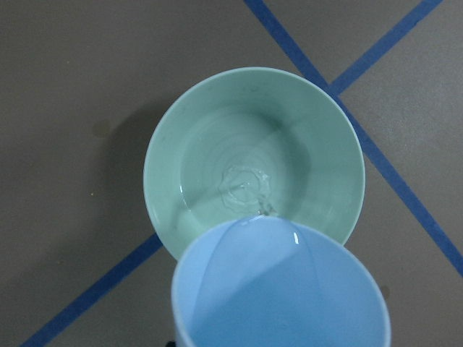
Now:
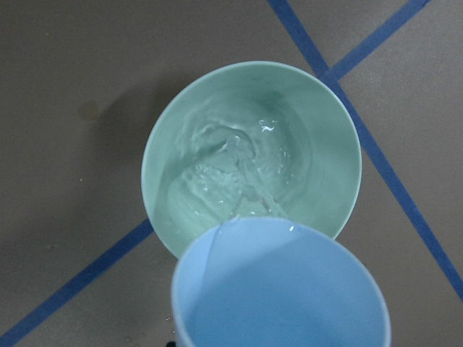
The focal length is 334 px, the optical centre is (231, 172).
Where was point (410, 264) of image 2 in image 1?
[439, 288]
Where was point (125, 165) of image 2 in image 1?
[134, 180]
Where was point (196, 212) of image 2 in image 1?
[203, 227]
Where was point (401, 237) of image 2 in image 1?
[424, 256]
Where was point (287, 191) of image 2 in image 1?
[295, 204]
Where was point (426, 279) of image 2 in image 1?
[460, 306]
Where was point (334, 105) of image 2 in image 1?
[330, 107]
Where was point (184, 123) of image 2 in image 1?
[189, 136]
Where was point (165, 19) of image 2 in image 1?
[172, 46]
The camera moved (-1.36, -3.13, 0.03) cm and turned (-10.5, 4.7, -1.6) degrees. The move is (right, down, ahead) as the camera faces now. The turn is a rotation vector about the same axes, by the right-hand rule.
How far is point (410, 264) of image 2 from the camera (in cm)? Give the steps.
Match in image 1: (439, 288)
Lens distortion: small
Without the rotation = (439, 288) rotated by (10.5, -4.7, 1.6) degrees = (392, 224)
Parallax in y = 224 - 264 = -40 px
Pixels from centre = 224 - 172 = 52 px
Depth = (focal length × move down - pixels from centre × move ahead) / parallax = (334 × (-3.13) - 52 × 0.03) / (-40) = (-1045.42 - 1.56) / (-40) = -1046.98 / (-40) = 26.2 cm
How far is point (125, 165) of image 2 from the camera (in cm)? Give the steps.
Match in image 1: (134, 180)
Lens distortion: small
Without the rotation = (134, 180) rotated by (10.5, -4.7, 1.6) degrees = (103, 114)
Parallax in y = 114 - 165 = -51 px
Pixels from centre = 114 - 172 = -58 px
Depth = (focal length × move down - pixels from centre × move ahead) / parallax = (334 × (-3.13) - (-58) × 0.03) / (-51) = (-1045.42 - (-1.74)) / (-51) = -1043.68 / (-51) = 20.5 cm
